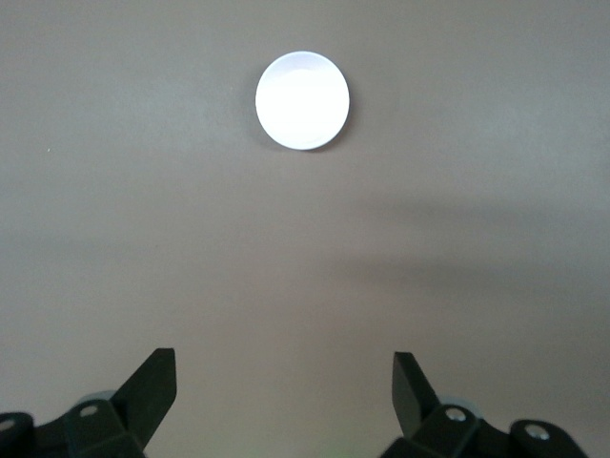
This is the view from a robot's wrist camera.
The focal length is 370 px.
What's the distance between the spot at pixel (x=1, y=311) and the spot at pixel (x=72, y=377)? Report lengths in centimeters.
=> 15.2 centimeters
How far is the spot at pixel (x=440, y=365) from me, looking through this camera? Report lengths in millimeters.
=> 570 millimeters
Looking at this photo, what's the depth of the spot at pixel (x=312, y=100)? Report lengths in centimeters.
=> 49.9 centimeters
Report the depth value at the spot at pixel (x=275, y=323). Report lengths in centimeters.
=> 56.9 centimeters
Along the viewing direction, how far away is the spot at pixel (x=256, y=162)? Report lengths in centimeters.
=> 52.8 centimeters
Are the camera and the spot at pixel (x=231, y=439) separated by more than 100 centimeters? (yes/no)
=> no
